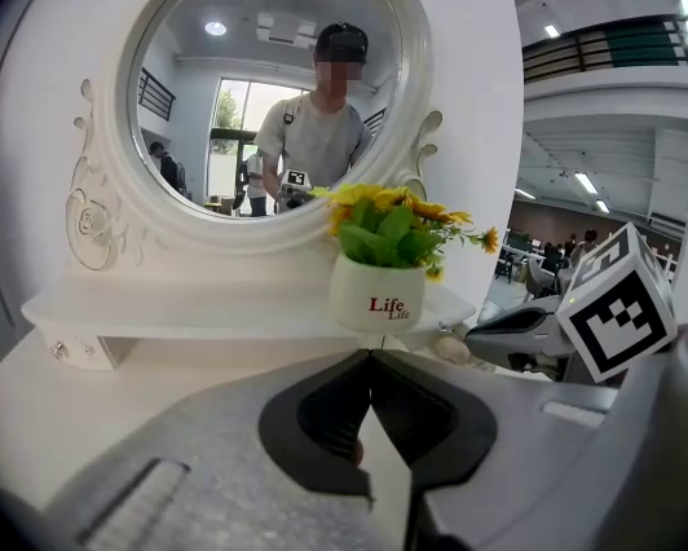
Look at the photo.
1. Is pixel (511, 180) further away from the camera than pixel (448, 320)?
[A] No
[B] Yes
B
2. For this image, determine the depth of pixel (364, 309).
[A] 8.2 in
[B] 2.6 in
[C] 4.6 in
A
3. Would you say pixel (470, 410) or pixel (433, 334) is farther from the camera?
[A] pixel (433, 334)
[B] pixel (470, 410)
A
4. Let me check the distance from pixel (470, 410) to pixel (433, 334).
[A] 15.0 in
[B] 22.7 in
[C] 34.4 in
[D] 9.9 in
D
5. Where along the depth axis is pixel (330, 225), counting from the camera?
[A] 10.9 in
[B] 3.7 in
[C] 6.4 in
A
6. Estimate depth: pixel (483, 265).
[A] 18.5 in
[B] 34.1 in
A
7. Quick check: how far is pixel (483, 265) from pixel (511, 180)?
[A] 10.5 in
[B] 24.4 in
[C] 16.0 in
A
